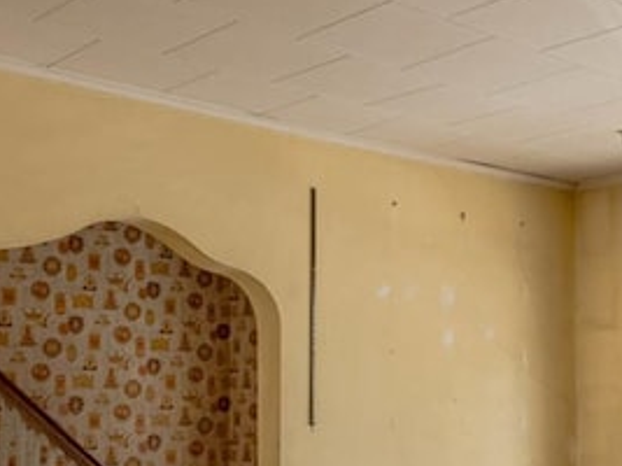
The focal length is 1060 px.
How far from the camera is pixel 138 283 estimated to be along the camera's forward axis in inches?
300

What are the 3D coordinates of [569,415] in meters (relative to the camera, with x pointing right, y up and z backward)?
(1.38, -0.98, -5.62)

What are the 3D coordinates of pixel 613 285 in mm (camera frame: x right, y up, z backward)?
(1581, -279, -5566)

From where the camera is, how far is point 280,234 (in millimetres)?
4479

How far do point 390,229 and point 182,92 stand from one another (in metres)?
1.31

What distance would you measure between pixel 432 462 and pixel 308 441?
2.57 feet

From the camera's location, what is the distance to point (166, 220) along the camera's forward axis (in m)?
4.11

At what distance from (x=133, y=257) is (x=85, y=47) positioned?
4194 millimetres

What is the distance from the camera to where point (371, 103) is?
13.7 feet

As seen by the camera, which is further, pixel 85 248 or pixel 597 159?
pixel 85 248

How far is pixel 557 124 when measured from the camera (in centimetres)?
454

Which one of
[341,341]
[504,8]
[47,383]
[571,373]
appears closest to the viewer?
[504,8]

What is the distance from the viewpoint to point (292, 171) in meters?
4.55

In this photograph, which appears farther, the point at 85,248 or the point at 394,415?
the point at 85,248

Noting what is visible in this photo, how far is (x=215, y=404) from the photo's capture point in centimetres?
802

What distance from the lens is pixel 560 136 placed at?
4.74 m

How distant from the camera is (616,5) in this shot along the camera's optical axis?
3.16 meters

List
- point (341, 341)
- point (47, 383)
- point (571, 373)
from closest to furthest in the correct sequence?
point (341, 341) → point (571, 373) → point (47, 383)

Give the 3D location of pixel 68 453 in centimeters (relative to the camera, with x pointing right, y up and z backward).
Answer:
(-133, -121, -571)

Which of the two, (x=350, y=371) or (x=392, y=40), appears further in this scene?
(x=350, y=371)

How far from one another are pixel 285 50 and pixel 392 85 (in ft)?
1.81

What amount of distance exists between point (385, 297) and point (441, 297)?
384mm

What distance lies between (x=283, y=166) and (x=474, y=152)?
3.37 ft
